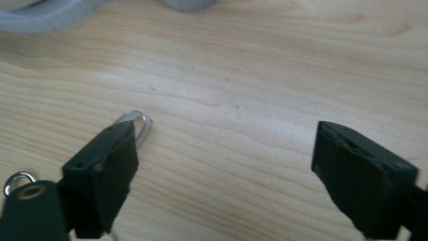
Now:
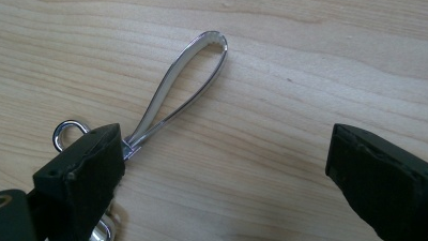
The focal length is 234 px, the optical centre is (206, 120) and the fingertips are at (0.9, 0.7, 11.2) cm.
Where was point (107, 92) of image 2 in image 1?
[57, 150]
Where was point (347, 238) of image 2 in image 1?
out of view
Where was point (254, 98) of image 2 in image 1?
[179, 155]
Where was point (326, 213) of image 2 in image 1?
out of view
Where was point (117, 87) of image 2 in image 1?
[66, 146]
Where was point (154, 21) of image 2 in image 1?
[100, 97]
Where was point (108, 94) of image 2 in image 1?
[58, 151]
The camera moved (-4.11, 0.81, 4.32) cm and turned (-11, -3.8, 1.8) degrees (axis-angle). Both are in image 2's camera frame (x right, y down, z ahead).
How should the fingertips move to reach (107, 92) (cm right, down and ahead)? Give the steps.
In image 1: (57, 150)
Lens distortion: small
Without the rotation = (57, 150) rotated by (11, 3.8, -1.8) degrees = (79, 109)
Shift in x = 79 - 107 = -28 px
Pixels from centre = 79 - 206 = -127 px
Depth = (focal length × move right - pixels from centre × move ahead) / shift = (234 × (-4.11) - (-127) × 4.32) / (-28) = (-961.74 - (-548.64)) / (-28) = -413.1 / (-28) = 14.8 cm
Right of the camera = (x - centre x) × depth / focal length = (107 - 206) × 14.8 / 234 = -6.3 cm
Down from the camera = (y - centre y) × depth / focal length = (92 - 120) × 14.8 / 234 = -1.8 cm
From the fingertips = (right, down, depth) - fingertips = (-6.3, -1.8, 14.8) - (0.9, 0.7, 11.2) = (-7.2, -2.5, 3.6) cm
Would closing now pinch that exact spot? no
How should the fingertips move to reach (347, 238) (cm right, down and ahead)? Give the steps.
In image 1: out of view, so can't triangulate
Estimated depth ≈ 12.2 cm
Right of the camera ≈ 7.5 cm
Down from the camera ≈ 6.2 cm
From the fingertips = (right, down, depth) - fingertips = (7.5, 6.2, 12.2) - (0.9, 0.7, 11.2) = (6.6, 5.5, 1.0) cm
Would closing now pinch that exact spot? no
